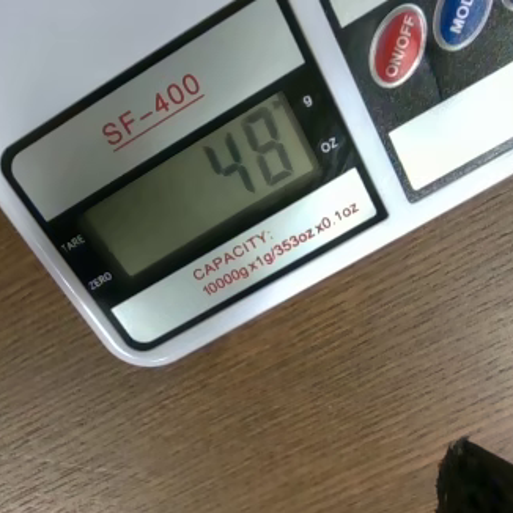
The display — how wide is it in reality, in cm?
roughly 1.7 centimeters
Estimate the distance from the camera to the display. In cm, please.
roughly 11.1 centimeters
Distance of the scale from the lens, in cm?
roughly 11.1 centimeters
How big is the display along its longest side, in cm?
roughly 4.9 centimeters
